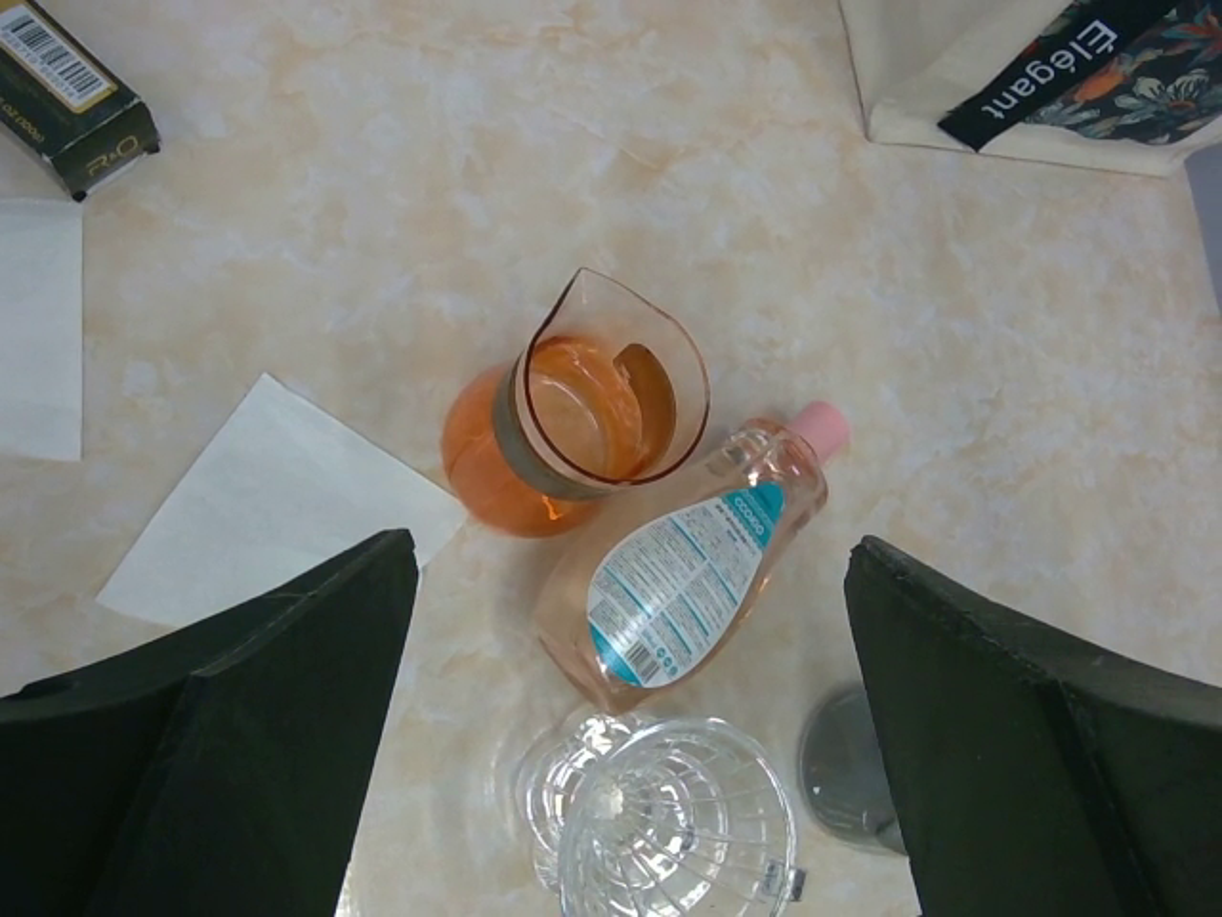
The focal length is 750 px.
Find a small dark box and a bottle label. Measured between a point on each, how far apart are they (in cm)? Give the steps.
Small dark box: at (65, 106), depth ~ 29.5 cm
Bottle label: at (669, 591), depth ~ 34.5 cm
Offset across the image ~ 31.7 cm
Depth offset = 34.5 - 29.5 = 5.0 cm
Distance = sqrt(offset across the image**2 + depth offset**2) = sqrt(31.7**2 + 5.0**2) = 32.1 cm
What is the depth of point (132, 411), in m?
0.322
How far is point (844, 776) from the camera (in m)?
0.416
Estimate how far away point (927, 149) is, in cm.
53.8
